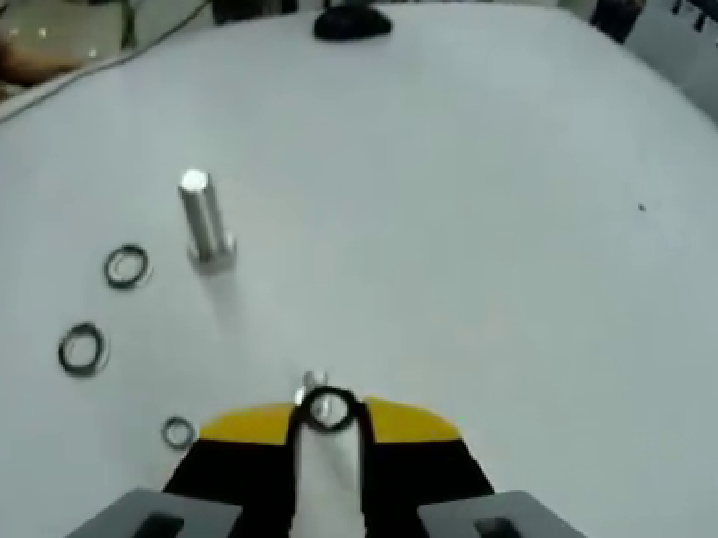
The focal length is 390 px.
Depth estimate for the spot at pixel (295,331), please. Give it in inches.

8.7 in

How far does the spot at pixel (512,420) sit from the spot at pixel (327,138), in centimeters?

25.7 cm

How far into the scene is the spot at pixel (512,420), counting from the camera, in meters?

0.207 m

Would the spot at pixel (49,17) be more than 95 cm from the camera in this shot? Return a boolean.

true

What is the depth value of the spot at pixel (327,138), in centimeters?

31.9 cm

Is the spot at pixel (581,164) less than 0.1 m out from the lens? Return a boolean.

false

